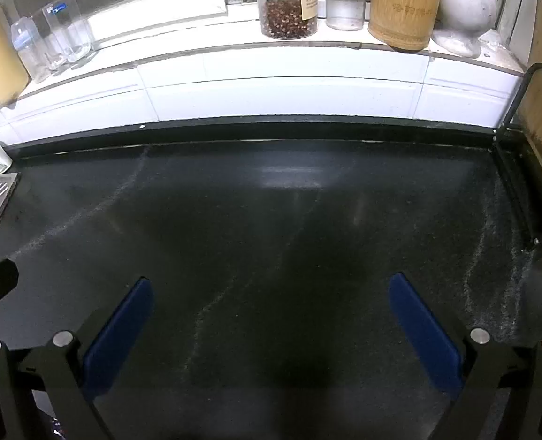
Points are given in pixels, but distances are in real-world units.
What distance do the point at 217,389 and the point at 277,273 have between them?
16.4cm

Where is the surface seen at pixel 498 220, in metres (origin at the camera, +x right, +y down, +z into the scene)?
(0.367, 0.010, 0.361)

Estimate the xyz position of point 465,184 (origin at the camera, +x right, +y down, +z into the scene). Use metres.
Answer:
(0.326, -0.054, 0.401)

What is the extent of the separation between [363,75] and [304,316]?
34.0 cm

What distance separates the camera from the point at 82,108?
441 millimetres

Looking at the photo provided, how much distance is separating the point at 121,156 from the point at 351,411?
55.8cm

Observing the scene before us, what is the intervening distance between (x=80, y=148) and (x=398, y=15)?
642 millimetres

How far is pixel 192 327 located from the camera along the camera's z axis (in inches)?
13.14

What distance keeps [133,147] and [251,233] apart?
1.009 ft

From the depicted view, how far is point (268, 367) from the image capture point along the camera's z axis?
0.304 m

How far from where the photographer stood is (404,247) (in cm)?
36.1

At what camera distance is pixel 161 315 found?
13.47 inches

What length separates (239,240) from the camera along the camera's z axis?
38.9cm

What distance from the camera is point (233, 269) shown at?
368 mm

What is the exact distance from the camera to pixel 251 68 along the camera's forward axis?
0.375 meters

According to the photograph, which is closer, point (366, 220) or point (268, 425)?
point (268, 425)

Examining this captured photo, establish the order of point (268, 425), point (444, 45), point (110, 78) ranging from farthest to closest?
point (110, 78) → point (444, 45) → point (268, 425)

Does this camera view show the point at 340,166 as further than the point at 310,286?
Yes

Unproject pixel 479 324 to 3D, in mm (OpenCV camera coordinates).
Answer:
(275, 146, 292)

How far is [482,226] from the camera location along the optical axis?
36.0 cm

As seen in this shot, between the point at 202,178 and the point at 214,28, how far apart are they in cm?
24.6

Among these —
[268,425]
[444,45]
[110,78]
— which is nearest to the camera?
[268,425]

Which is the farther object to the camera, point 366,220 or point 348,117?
point 348,117
